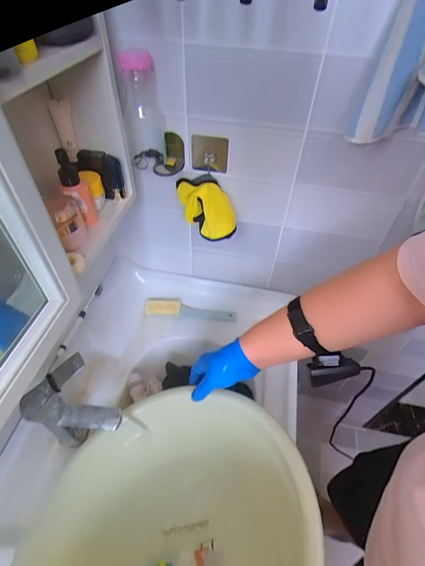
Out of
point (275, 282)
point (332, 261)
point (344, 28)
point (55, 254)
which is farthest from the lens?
point (275, 282)

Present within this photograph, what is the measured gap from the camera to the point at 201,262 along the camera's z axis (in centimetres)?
83.9

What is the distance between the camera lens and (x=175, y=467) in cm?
59.8

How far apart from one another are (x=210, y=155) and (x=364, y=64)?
282 millimetres

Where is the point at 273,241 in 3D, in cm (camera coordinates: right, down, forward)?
(14.2, -9.7, 73.8)

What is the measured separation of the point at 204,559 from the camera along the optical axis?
0.516 m

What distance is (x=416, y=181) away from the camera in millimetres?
569

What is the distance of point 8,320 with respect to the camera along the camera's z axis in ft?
2.022

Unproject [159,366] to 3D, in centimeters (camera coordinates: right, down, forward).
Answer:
(-13.2, 20.7, 78.5)

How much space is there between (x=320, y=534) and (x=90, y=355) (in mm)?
541

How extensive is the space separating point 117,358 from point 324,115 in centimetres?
64.8

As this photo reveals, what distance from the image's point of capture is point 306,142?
0.566 meters

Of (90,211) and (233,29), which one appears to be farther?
(90,211)

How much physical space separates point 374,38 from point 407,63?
150mm

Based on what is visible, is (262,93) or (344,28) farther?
(262,93)

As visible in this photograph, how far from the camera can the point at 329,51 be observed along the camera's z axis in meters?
0.476

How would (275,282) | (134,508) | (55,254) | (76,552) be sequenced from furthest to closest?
(275,282) → (134,508) → (76,552) → (55,254)

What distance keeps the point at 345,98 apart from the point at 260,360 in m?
0.424

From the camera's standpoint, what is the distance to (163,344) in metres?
0.795

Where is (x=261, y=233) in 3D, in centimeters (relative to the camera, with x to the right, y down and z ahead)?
(11.2, -11.3, 72.5)

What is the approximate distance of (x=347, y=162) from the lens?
574mm

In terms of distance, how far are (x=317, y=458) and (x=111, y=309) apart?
1.146m
